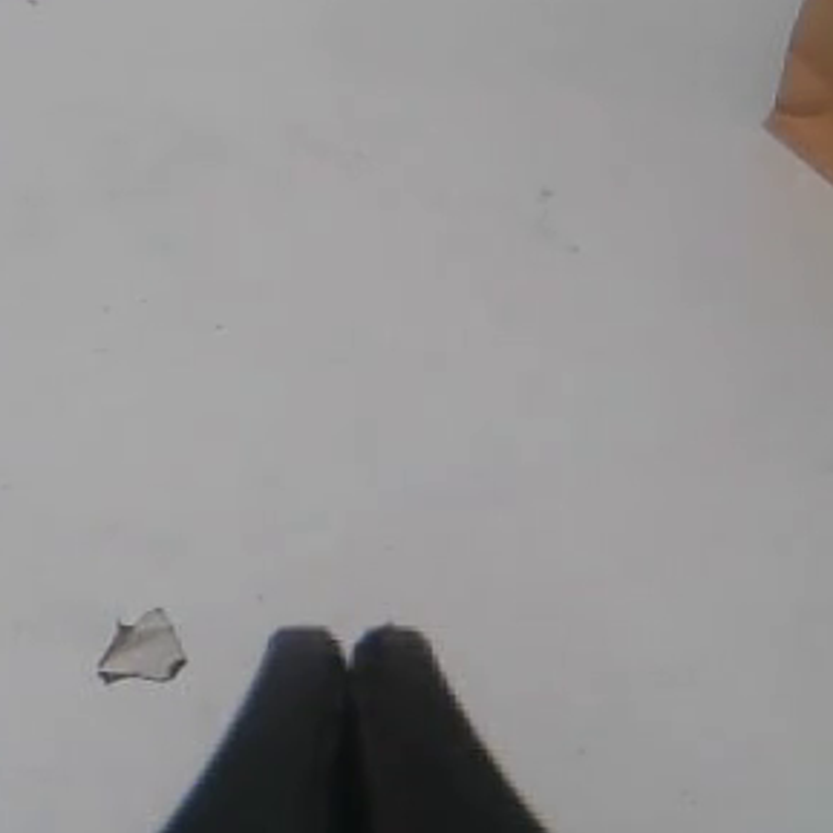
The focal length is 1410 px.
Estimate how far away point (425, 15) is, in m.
0.64
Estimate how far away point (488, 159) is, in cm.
55.4
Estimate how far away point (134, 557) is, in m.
0.38
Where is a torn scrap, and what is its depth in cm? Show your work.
Position in the image: (142, 649)
Opposite edges: (98, 674), (177, 638)
Size in the image = √((177 − 98)² + (674 − 638)²) = 87 px
Real size ≈ 2.1 cm
Depth = focal length × real size / size in the image = 1410 × 2.1 / 87 = 34.0 cm
